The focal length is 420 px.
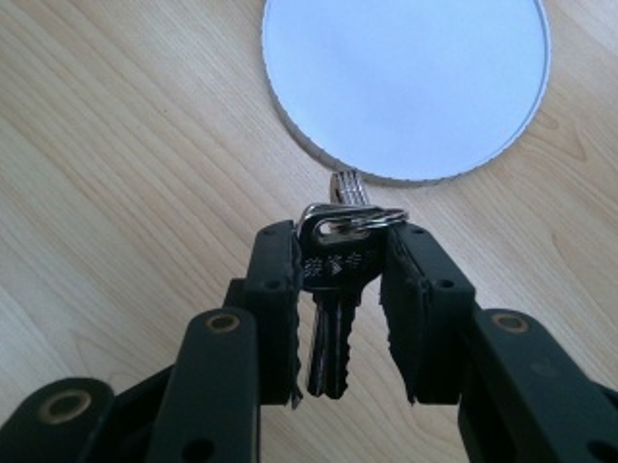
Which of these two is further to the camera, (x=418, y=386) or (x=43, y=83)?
(x=43, y=83)

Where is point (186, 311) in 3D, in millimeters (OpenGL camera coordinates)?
(-68, -45, -233)

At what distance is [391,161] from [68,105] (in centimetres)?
18.9

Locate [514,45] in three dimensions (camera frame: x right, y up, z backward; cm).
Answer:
(12.2, 11.1, -24.9)

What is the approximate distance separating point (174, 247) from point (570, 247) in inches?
9.07

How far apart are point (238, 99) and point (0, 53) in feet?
0.467

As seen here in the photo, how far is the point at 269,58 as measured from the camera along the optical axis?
0.240 meters

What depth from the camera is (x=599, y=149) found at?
25.5 cm

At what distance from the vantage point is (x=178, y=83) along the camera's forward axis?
0.246 metres

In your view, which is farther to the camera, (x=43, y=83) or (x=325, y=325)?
(x=43, y=83)

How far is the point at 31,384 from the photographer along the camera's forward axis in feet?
0.737

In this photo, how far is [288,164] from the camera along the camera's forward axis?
9.62 inches

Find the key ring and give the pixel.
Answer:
[354, 217]

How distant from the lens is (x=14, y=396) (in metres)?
0.224

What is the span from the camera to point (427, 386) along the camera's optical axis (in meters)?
0.080

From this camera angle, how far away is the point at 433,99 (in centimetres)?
24.3

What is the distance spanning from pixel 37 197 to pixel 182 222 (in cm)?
8.3

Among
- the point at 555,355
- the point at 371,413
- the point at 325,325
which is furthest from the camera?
the point at 371,413
